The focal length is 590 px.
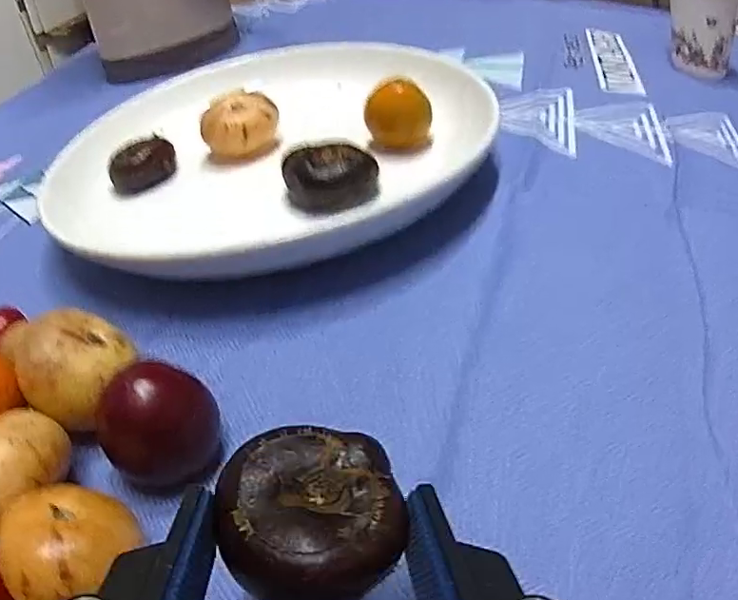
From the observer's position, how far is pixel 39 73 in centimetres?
141.6

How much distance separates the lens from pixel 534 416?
186 mm

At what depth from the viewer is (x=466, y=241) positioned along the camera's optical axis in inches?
10.40

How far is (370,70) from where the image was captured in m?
0.388

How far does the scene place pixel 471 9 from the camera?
59.5 centimetres

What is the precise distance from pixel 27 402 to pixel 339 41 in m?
0.467

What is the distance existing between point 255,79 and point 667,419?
35.5 cm

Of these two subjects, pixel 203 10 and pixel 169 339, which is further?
pixel 203 10

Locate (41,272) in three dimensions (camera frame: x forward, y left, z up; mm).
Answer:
(287, 180, 19)

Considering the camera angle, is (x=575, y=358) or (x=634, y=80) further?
(x=634, y=80)

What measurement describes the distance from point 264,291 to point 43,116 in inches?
17.29

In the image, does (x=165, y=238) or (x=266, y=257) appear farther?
(x=165, y=238)

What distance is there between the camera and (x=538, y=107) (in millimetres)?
375

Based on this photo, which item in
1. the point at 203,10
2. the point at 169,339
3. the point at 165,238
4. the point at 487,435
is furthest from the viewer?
the point at 203,10

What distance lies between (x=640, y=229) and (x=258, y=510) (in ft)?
0.755

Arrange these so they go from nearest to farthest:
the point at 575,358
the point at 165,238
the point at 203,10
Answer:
the point at 575,358 < the point at 165,238 < the point at 203,10

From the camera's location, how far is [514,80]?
41.8 cm

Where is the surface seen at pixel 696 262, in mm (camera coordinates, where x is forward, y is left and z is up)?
(238, -150, 20)

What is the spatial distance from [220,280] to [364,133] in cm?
14.0

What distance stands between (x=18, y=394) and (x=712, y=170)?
37.0cm

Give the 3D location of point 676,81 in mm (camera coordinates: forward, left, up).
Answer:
(414, -257, 185)

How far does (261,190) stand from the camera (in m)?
0.305

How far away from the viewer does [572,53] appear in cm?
46.8
